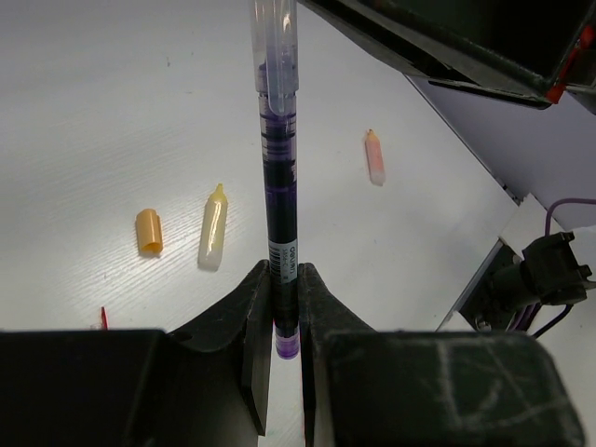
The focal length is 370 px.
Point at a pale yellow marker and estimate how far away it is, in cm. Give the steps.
Pixel: (216, 209)
Edges: (202, 225), (225, 227)
Size in pixels = √((225 − 202)² + (227 − 225)²) = 23 px
Actual size ≈ 2.4 cm
Distance from the camera = focal length × actual size / size in pixels = 370 × 2.4 / 23 = 38.6 cm
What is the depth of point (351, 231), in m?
0.500
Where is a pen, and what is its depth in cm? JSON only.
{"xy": [272, 16], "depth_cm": 8.5}
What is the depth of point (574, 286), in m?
0.445
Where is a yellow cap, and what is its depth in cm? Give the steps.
Pixel: (147, 219)
Edges: (146, 209), (151, 251)
Size in pixels = √((151 − 146)² + (251 − 209)²) = 42 px
Actual size ≈ 4.4 cm
Distance from the camera = focal length × actual size / size in pixels = 370 × 4.4 / 42 = 38.8 cm
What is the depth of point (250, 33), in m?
0.587
